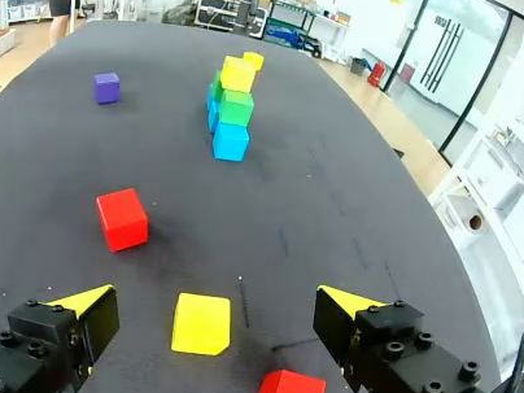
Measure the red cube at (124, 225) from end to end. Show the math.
Physical size ≈ 4.0 cm
Edges: (115, 192), (131, 246)
Size in the image = √((131 − 115)² + (246 − 192)²) = 56 px
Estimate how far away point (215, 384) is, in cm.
14.1
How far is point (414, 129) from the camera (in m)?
2.86
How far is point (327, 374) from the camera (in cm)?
15.6
